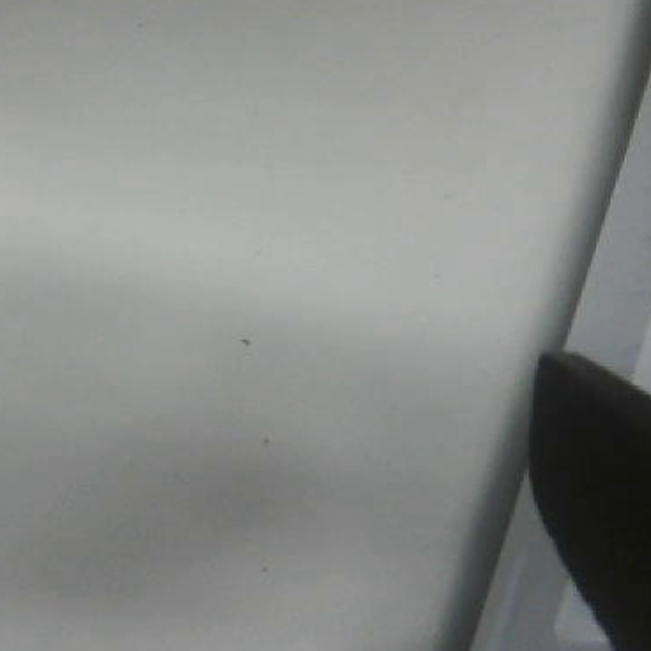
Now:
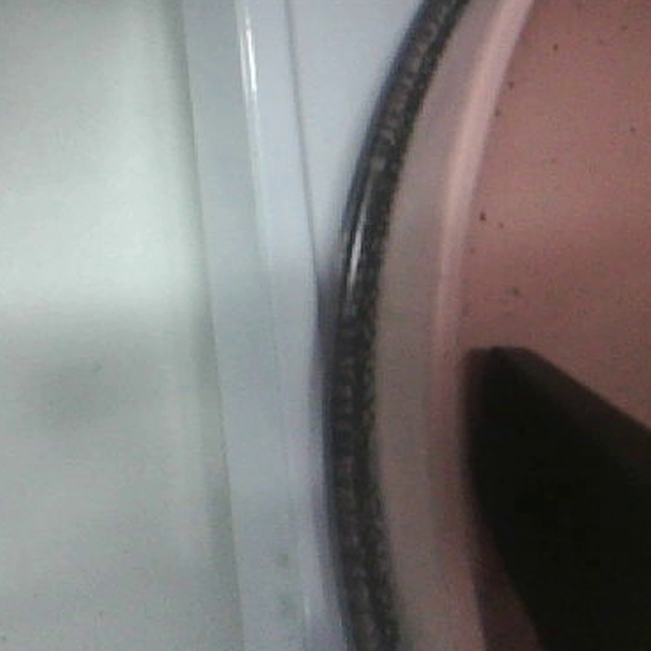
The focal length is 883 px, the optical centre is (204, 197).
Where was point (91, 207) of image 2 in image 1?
out of view
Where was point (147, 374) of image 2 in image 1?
[599, 78]
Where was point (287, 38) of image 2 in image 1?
out of view
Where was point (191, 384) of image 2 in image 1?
[620, 96]
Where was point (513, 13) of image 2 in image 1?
out of view
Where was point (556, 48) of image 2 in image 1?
out of view
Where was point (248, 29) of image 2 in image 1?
out of view
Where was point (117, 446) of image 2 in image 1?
[566, 112]
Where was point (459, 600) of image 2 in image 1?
out of view
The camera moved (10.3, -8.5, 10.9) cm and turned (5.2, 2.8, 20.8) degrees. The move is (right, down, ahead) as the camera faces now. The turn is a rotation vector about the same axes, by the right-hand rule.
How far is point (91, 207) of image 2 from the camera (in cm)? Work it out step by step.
In image 1: out of view, so can't triangulate
Estimated depth ≈ 17.4 cm
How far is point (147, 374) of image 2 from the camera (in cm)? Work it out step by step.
In image 1: (599, 78)
Lens distortion: small
With the camera's turn undone = (599, 78) rotated by (-5.2, -2.8, -20.8) degrees = (493, 38)
Disparity in x = 493 - 147 = 346 px
Pixels from centre = 493 - 204 = 289 px
Depth = (focal length × move right - pixels from centre × move ahead) / disparity = (883 × 10.3 - 289 × 10.9) / 346 = (9094.9 - 3150.1) / 346 = 5944.8 / 346 = 17.2 cm
